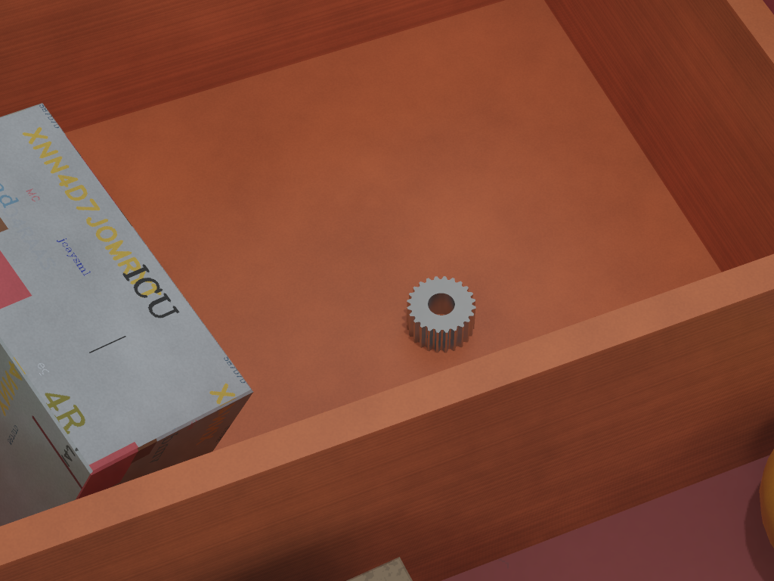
1. Where along the depth axis is the gear seen at (438, 325), counting from the camera? Report lengths in centimetres. Round it. Just the number.
62
2. Along the viewing direction, how far away is the surface at (180, 58)? Report lengths in centimetres. Round it. Just the number.
69
3. What's the depth of the surface at (704, 114) in this frame? Report lengths in centimetres. Round it. Just the number.
62
4. How far away from the viewer does the surface at (449, 292) sit? Report lengths in centimetres. Round it. Just the number.
63
5. how far away is the surface at (483, 84) from the gear seen at (438, 325)
Report lengths in centimetres. Round it. Just the number.
14
6. From where this photo was taken, how far away is the surface at (351, 291)? Report lengths in centimetres. Round it. Just the number.
65
7. Is the separation between the surface at (483, 84) and the camera under 31 centimeters? Yes or no?
No
8. Camera distance of the surface at (643, 115)? Report lengths in centimetres. Round it. Just the number.
68
